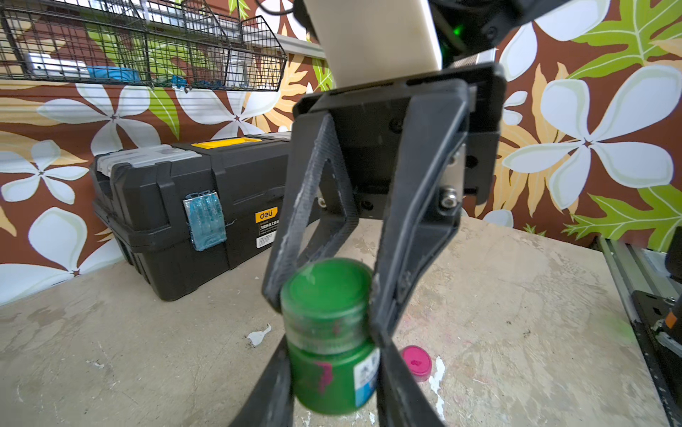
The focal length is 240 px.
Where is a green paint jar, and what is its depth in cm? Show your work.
Position in the image: (325, 295)
Opposite edges: (287, 341), (368, 333)
Apparent span = √((368 − 287)² + (341 − 333)²) = 81 px
Physical span ≈ 2.4 cm
Distance from the camera = focal length × physical span / apparent span = 240 × 2.4 / 81 = 7.1 cm
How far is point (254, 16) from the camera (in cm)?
55.6
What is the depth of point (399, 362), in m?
0.077
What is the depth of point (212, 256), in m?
0.375
